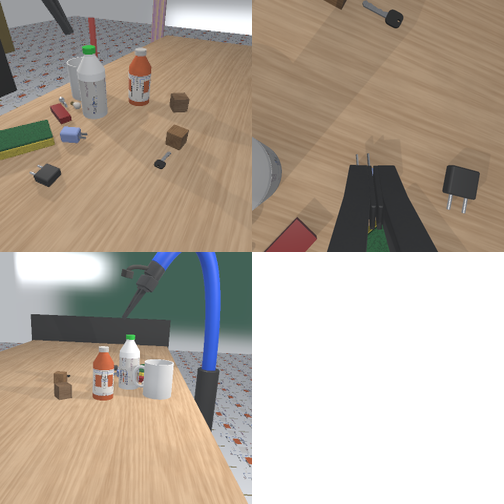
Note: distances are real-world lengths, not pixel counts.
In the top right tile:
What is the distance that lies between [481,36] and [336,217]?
0.965 feet

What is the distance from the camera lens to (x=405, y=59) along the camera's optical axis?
38.9 cm

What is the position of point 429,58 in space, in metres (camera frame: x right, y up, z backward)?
(0.064, 0.085, -0.396)

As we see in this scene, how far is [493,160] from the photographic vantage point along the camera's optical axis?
0.40 m

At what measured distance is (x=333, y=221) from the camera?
34.2cm

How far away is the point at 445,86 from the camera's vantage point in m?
0.40

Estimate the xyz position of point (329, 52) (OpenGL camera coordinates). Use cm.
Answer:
(-5.7, 8.7, -36.8)

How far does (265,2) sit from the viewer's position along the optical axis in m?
0.36

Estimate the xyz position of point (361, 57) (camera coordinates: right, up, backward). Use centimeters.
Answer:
(-2.0, 8.3, -37.6)

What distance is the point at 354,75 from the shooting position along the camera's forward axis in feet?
1.22

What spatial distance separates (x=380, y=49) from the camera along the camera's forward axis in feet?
1.26

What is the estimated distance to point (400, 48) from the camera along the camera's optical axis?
38.9cm

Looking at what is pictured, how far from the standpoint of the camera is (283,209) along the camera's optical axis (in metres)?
0.33
